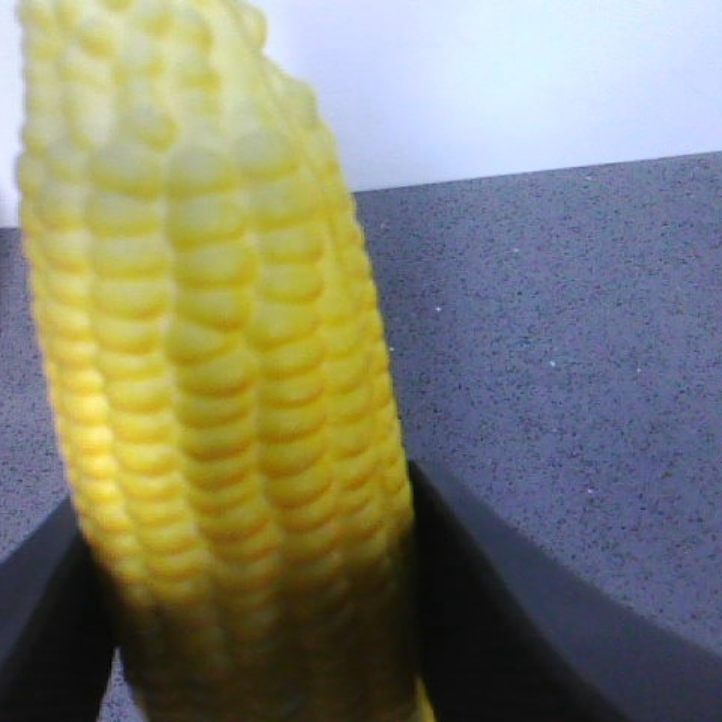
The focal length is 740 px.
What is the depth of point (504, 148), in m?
0.513
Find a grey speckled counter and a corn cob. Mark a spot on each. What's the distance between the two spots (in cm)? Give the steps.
Grey speckled counter: at (575, 376), depth ≈ 44.9 cm
Corn cob: at (221, 376), depth ≈ 8.1 cm
Offset across the image ≈ 19.7 cm
Depth offset = 44.9 - 8.1 = 36.8 cm
Total distance = √(offset across the image² + depth offset²) = √(19.7² + 36.8²) = 41.7 cm
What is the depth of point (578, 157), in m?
0.518
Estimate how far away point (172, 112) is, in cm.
7.7
